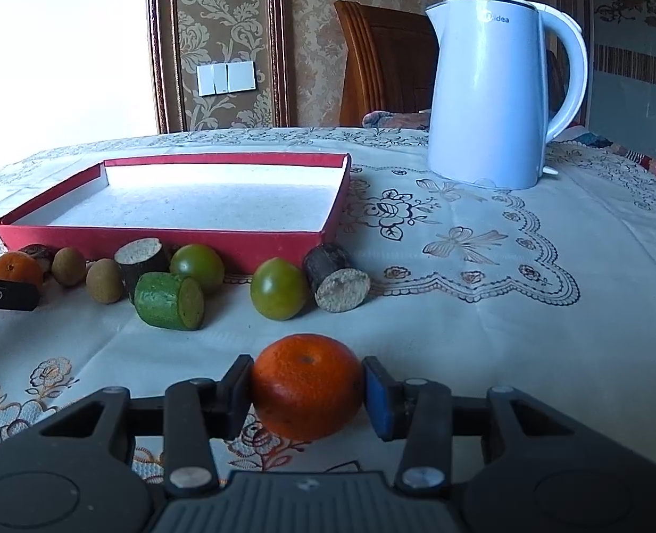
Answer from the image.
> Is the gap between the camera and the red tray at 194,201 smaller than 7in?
no
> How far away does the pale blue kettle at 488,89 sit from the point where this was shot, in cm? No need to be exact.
39
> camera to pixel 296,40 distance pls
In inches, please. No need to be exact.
45
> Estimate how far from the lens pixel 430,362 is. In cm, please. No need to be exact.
19
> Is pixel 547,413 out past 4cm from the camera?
yes
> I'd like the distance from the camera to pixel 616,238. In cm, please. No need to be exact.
31
